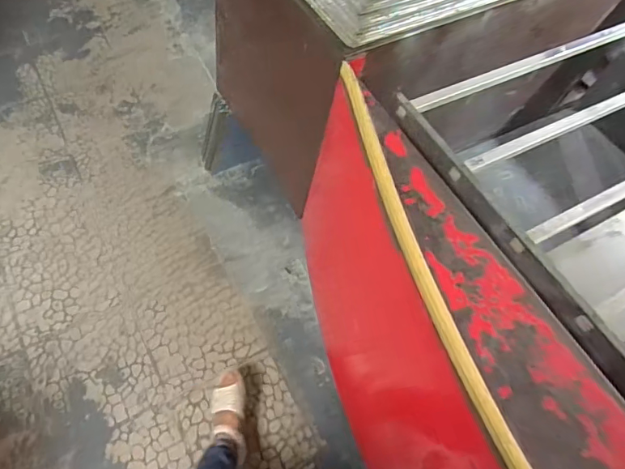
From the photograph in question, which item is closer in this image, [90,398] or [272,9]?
[272,9]

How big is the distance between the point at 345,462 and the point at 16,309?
100.9 centimetres

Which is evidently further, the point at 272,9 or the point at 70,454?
the point at 70,454

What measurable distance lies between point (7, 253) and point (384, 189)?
1.345 meters

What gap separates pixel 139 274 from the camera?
1477 millimetres

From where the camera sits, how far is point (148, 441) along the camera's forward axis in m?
1.268

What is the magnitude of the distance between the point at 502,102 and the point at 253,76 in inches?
23.45

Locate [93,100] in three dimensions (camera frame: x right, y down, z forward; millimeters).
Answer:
(-853, -519, 1775)

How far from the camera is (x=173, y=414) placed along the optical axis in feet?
4.293

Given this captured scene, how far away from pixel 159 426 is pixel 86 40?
5.225 ft

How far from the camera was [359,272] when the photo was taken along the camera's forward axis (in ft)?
2.885

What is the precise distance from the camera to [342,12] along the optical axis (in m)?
0.667

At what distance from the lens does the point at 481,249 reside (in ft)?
1.821

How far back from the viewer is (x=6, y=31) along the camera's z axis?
6.340 feet

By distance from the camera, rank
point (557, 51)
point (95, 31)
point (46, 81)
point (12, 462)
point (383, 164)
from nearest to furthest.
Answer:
point (383, 164), point (557, 51), point (12, 462), point (46, 81), point (95, 31)

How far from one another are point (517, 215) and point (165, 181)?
3.561 ft

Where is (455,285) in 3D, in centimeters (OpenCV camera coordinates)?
(14.4, 5.0, 52.8)

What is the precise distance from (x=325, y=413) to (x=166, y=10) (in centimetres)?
183.7

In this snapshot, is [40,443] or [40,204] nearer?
[40,443]

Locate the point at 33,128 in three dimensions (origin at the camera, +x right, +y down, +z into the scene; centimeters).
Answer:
(-103.0, -39.1, 167.1)

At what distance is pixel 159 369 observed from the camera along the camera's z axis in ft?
4.437

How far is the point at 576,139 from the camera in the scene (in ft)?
4.506

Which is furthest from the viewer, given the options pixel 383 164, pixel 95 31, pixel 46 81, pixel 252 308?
pixel 95 31
